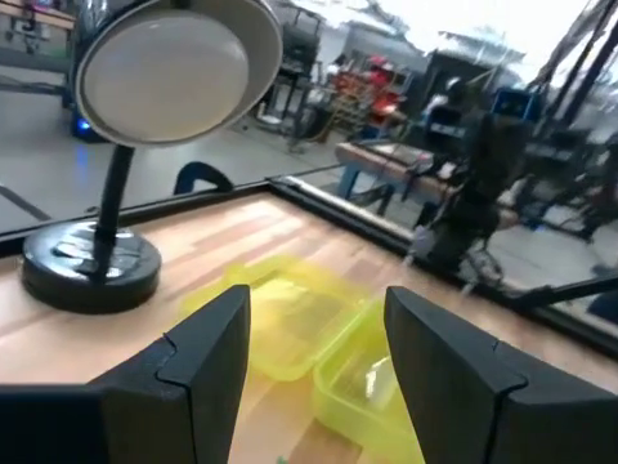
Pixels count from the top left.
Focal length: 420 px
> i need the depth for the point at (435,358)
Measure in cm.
8 cm
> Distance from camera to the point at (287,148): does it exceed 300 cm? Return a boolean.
true
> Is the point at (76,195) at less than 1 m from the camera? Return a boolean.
false
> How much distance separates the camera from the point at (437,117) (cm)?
60 cm
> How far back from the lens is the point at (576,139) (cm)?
51 cm
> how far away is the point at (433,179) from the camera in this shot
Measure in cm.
182 cm
